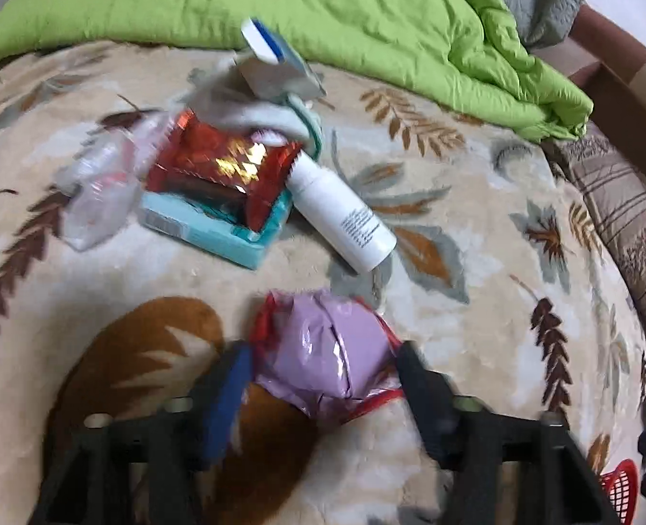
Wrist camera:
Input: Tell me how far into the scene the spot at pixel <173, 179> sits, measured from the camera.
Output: 13.1 centimeters
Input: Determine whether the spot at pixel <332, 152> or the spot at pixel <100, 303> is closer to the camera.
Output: the spot at pixel <100, 303>
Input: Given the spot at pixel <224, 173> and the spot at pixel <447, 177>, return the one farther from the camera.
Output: the spot at pixel <447, 177>
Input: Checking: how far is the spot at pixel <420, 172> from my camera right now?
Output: 24.9 centimeters
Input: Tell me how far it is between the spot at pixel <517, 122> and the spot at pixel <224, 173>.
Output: 56.7 centimeters
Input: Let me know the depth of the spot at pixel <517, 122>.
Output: 43.2 centimeters
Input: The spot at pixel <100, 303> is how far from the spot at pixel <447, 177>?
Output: 28.0 centimeters
